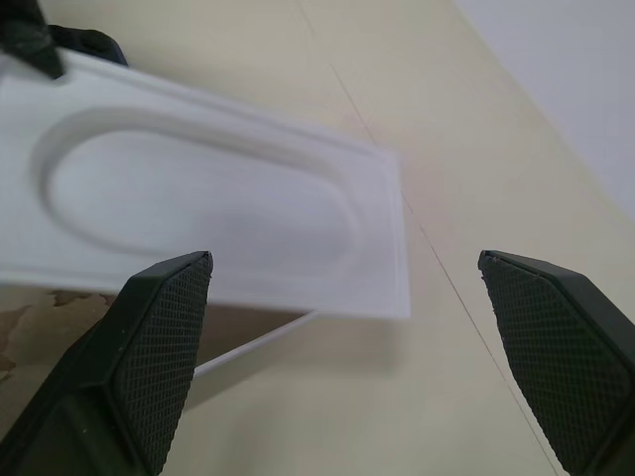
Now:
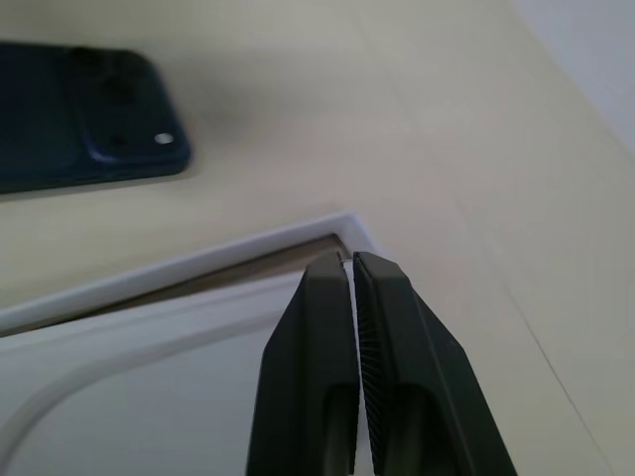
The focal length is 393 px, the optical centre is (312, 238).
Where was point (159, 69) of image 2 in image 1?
[126, 49]
